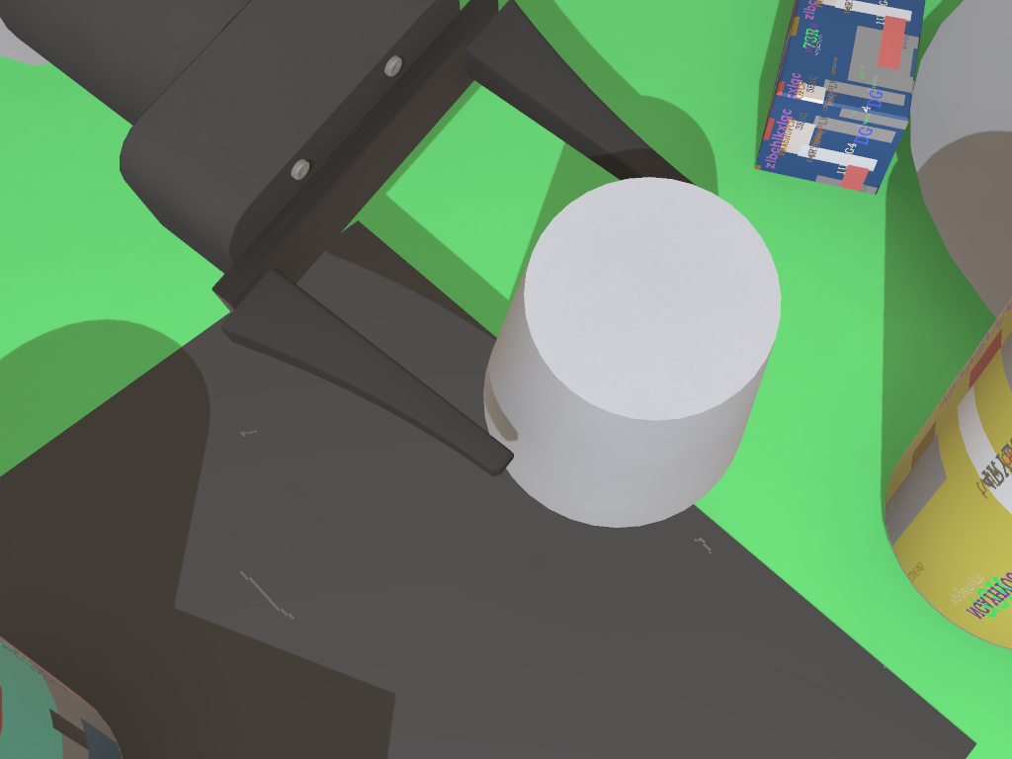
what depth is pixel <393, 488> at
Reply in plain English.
Maybe 32.2 centimetres.
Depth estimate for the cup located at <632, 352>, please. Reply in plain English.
Estimated at 20.9 centimetres.
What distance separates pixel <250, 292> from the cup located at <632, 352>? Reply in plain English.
Straight line: 9.7 centimetres.
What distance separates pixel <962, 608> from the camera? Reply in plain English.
Roughly 28.7 centimetres from the viewpoint.
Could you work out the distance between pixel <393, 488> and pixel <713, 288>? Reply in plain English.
Close to 14.3 centimetres.
